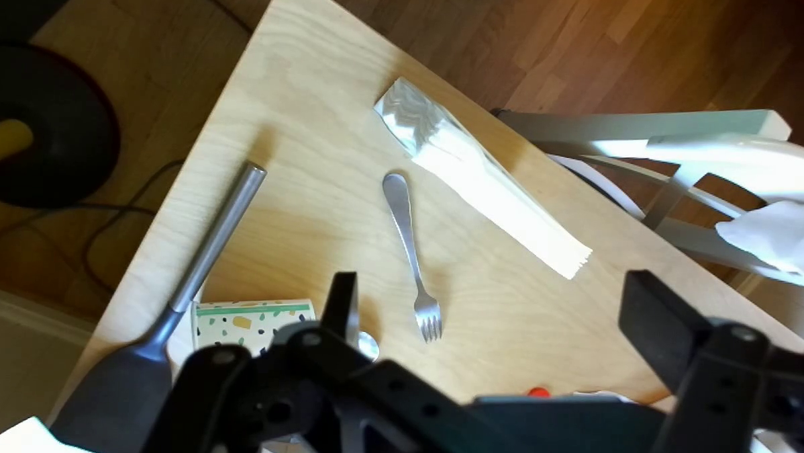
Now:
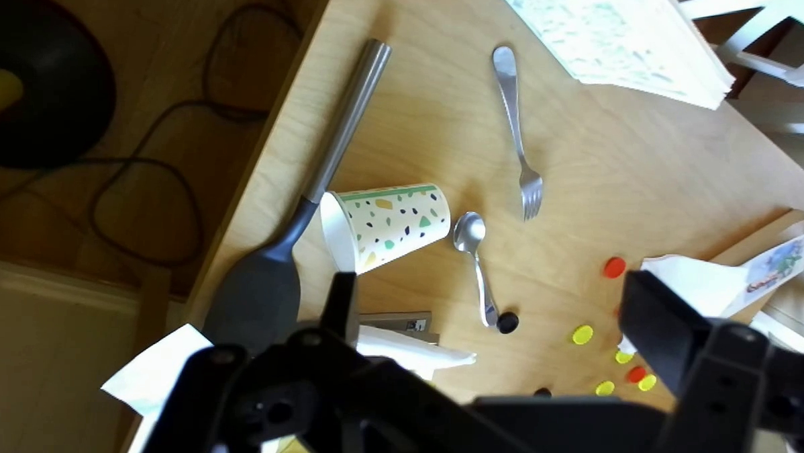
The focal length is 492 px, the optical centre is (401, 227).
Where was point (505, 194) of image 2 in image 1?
[404, 314]
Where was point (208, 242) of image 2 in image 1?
hidden
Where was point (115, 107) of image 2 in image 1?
[117, 159]
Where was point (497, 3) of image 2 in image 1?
[386, 133]
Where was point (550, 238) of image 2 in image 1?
[459, 362]
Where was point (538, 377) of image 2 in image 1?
out of view
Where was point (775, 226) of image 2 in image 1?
hidden
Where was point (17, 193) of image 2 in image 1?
[20, 228]
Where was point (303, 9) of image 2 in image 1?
hidden
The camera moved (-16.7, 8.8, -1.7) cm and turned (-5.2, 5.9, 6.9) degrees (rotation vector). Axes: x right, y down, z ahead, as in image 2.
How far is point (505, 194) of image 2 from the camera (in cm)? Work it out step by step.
In image 1: (404, 314)
Lens distortion: small
With the camera's turn undone = (404, 314) rotated by (5.2, -5.9, -6.9) degrees = (361, 271)
Parallax in x = 361 - 505 = -144 px
Pixels from centre = 361 - 401 = -40 px
Depth = (focal length × move right - pixels from centre × move ahead) / parallax = (492 × (-16.7) - (-40) × (-1.7)) / (-144) = (-8216.4 - 68) / (-144) = -8284.4 / (-144) = 57.5 cm
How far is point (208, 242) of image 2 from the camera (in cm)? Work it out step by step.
In image 1: hidden, so can't triangulate
Depth by eye ≈ 122.3 cm
